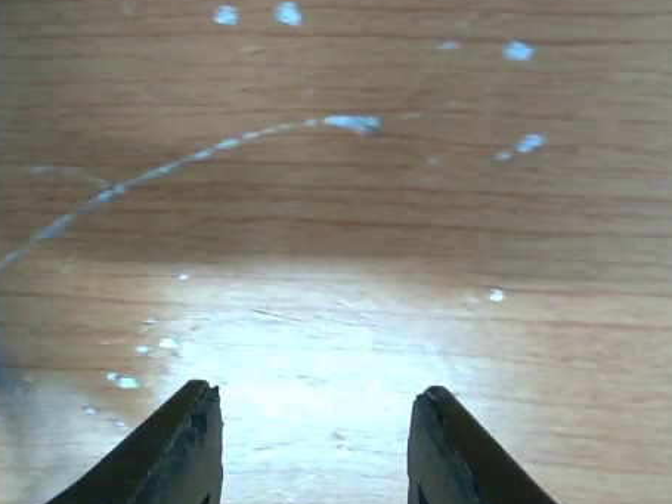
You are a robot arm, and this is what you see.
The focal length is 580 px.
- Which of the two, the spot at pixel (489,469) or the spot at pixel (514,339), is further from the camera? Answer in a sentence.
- Of the spot at pixel (489,469) and the spot at pixel (514,339), the one farther from the camera is the spot at pixel (514,339).
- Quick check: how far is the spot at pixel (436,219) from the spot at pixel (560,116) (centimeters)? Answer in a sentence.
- The real-world distance between the spot at pixel (436,219) and the spot at pixel (560,116) is approximately 3.2 centimetres.
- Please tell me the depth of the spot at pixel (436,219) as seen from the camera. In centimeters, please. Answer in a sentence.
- The distance between the lens and the spot at pixel (436,219) is 12.1 centimetres.
